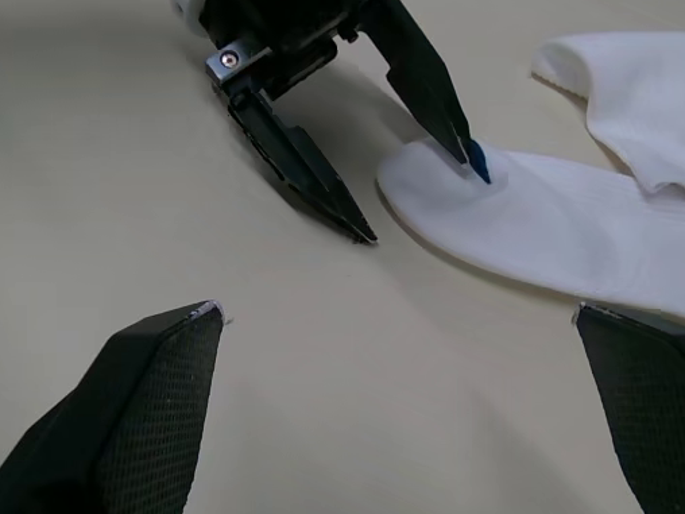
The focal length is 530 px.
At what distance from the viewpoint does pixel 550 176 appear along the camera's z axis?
0.768 feet

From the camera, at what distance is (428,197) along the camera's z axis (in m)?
0.22

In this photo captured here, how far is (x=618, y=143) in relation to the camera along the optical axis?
25.5 centimetres

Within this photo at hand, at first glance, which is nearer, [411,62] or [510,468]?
[510,468]

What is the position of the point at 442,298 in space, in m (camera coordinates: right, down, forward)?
(0.038, 0.016, 0.196)

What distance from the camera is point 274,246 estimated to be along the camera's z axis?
7.85 inches

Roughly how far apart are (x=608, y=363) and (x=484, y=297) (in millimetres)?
109

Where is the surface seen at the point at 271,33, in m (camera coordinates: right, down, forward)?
(-0.026, -0.083, 0.196)

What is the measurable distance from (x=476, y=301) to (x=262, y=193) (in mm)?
94

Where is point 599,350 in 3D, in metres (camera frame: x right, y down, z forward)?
(0.047, 0.017, 0.094)

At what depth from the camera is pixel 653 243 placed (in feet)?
0.73

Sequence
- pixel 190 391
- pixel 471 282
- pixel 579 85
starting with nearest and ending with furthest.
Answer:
pixel 190 391
pixel 471 282
pixel 579 85

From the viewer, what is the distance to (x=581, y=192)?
23.2cm

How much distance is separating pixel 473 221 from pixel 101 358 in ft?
0.56

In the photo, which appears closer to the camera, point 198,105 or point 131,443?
point 131,443

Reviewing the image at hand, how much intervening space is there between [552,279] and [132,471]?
7.05 inches

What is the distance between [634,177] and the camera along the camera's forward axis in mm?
247

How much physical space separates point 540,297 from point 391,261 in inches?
2.33

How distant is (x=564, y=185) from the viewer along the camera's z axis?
0.762ft

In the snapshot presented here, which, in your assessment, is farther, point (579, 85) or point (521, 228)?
point (579, 85)

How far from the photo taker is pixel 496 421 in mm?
164

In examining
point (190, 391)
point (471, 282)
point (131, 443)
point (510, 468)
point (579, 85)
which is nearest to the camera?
point (131, 443)
